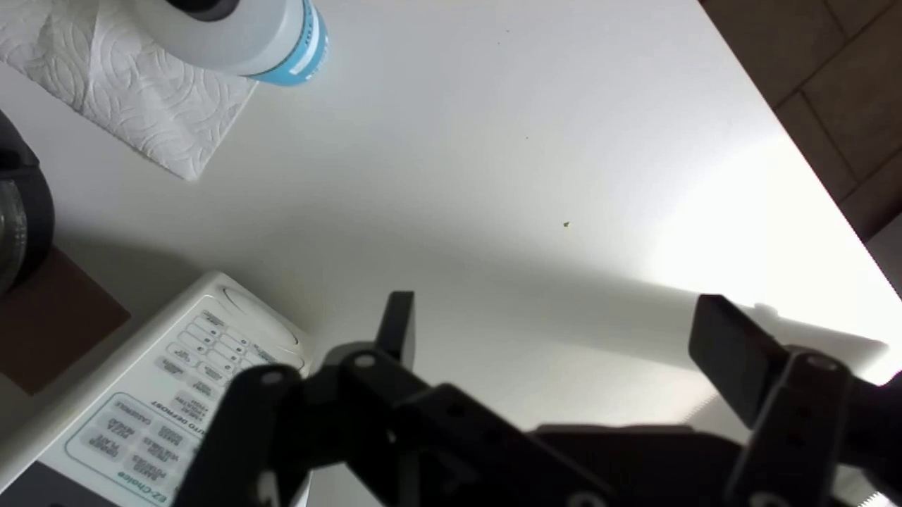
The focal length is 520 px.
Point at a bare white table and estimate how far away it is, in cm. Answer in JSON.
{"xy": [458, 176], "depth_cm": 41.5}
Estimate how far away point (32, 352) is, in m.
0.40
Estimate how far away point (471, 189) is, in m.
0.42
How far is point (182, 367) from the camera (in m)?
0.27
